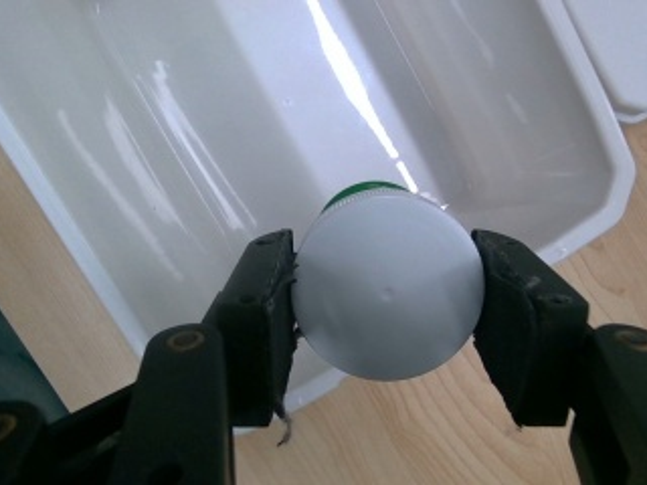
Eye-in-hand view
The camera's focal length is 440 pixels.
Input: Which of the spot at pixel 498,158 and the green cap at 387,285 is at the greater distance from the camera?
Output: the spot at pixel 498,158
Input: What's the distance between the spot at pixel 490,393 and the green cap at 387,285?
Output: 23.4 centimeters
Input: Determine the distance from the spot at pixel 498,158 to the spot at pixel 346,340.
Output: 19.3 centimeters
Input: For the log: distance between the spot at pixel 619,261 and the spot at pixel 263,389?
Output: 28.0 centimeters
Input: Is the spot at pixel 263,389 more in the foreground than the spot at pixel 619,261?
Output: yes
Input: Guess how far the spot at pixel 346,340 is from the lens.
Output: 9.3 centimeters
